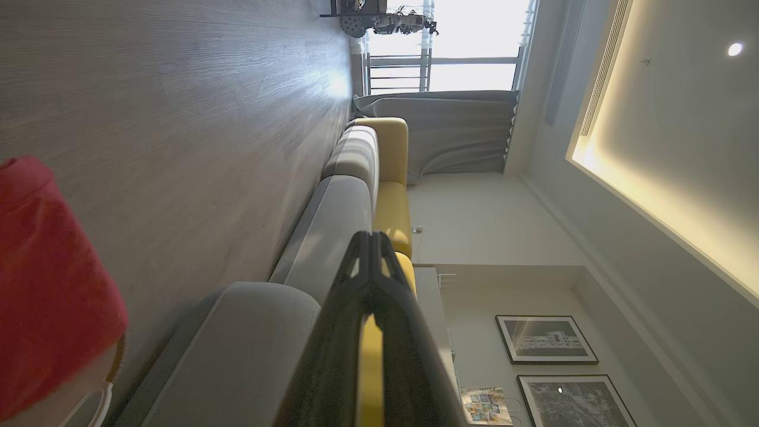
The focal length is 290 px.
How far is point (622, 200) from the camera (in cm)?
237.8
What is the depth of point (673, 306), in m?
1.91
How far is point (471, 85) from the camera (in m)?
3.76
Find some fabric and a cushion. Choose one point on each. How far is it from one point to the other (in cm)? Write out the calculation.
Fabric: pixel (459, 122), depth ≈ 369.3 cm
Cushion: pixel (391, 215), depth ≈ 242.7 cm
Gap across the image ≈ 146.6 cm
Depth gap = 369.3 - 242.7 = 126.6 cm
Total distance = sqrt(gap across the image^2 + depth gap^2) = sqrt(146.6^2 + 126.6^2) = 193.7 cm
